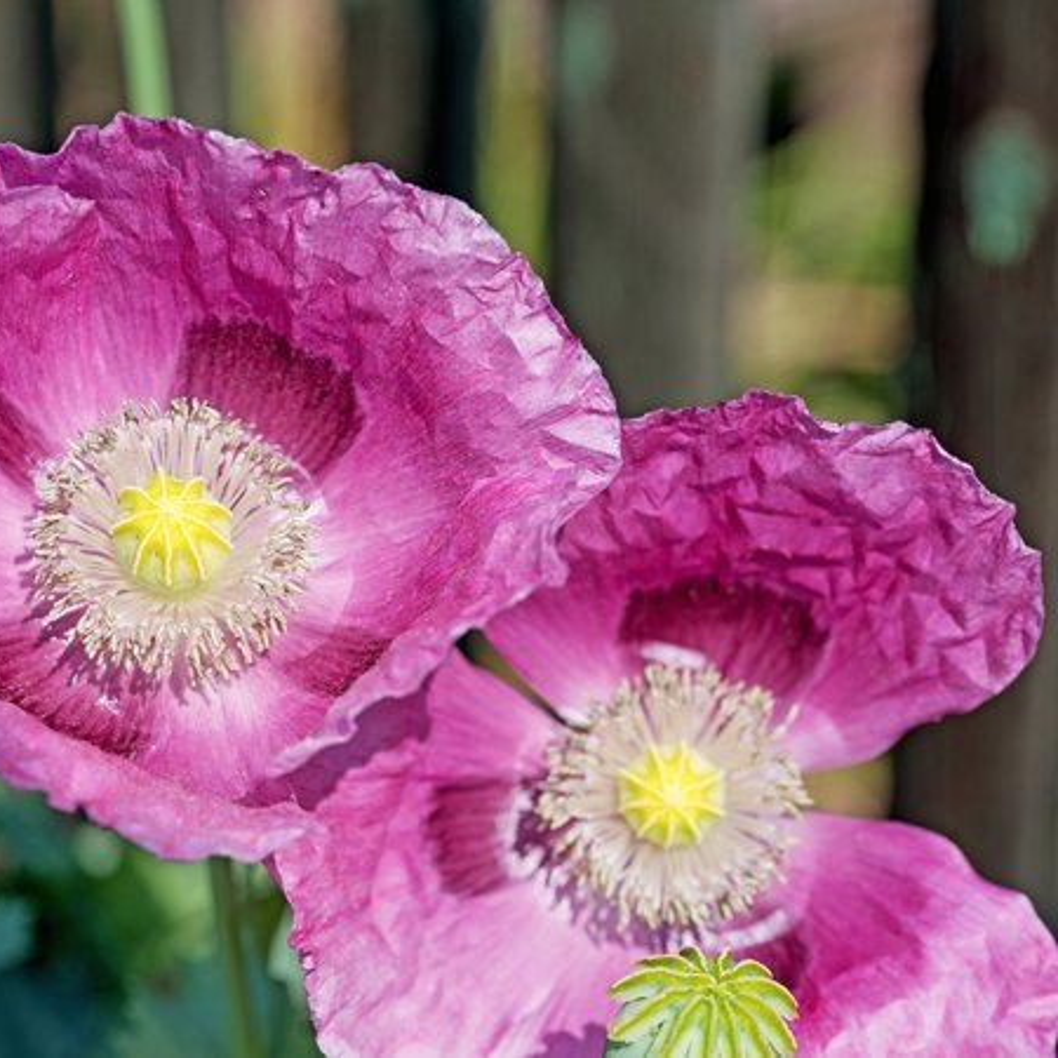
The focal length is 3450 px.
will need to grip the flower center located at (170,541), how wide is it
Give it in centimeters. ~3.3 cm
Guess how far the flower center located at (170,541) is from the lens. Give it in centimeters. ~40.2 cm
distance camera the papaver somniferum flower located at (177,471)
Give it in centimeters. ~41.0 cm
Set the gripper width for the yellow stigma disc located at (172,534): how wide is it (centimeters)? ~1.3 cm
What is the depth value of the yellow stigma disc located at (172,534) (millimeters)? ~404 mm
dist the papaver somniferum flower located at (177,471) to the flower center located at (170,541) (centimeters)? ~1.1 cm
